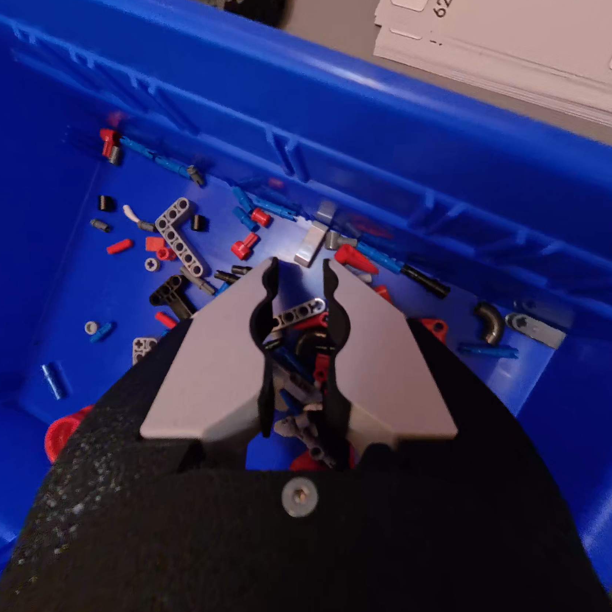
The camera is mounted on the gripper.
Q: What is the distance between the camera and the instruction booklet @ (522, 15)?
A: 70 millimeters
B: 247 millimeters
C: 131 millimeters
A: C
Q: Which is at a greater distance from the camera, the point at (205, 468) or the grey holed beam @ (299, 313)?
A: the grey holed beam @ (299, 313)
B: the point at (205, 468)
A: A
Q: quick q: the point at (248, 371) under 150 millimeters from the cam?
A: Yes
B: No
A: A
